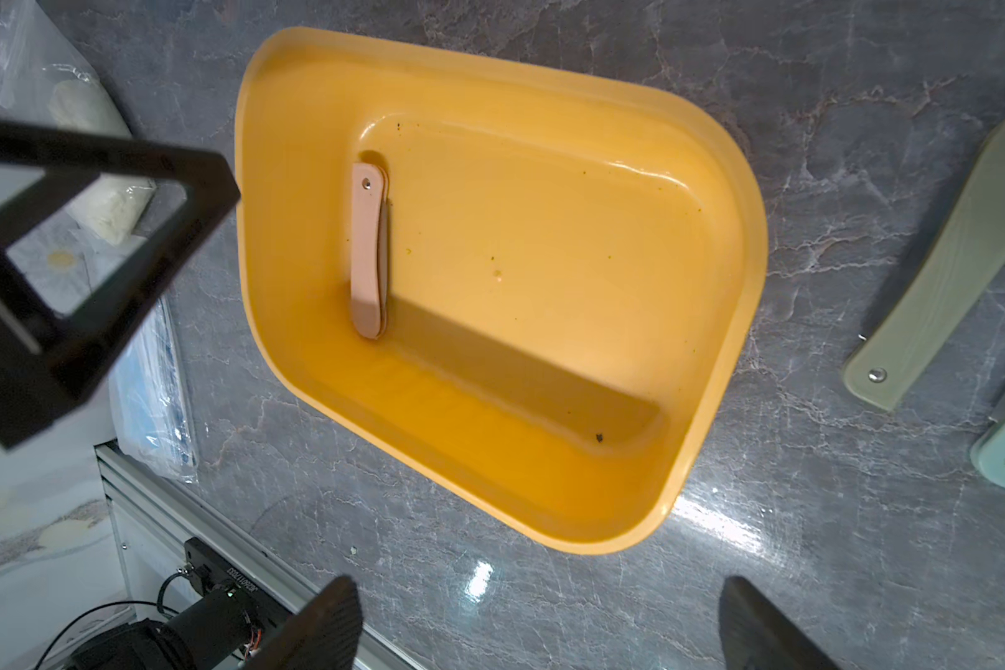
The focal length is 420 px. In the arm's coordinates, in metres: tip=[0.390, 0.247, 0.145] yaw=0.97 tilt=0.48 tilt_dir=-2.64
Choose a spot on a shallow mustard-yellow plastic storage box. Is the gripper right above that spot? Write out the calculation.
Shallow mustard-yellow plastic storage box: pixel (576, 216)
Where the gripper would land: (648, 408)
Error right in the image: about -0.041 m
Error up in the image: about 0.086 m
Image right, in the arm's axes = (cos(yaw), sin(yaw)) = (cos(0.97), sin(0.97)) = (0.565, 0.825)
Image up, in the arm's axes = (-sin(yaw), cos(yaw)) = (-0.825, 0.565)
Move = error right * image right + error up * image up = -0.041 * (0.565, 0.825) + 0.086 * (-0.825, 0.565) = (-0.094, 0.015) m
Goal = tip + move = (0.390, 0.247) + (-0.094, 0.015) = (0.296, 0.262) m
Length of the move = sqrt((-0.094)^2 + 0.015^2) = 0.095 m
Lined up (within 0.02 m)? 0.095 >= 0.02, so no
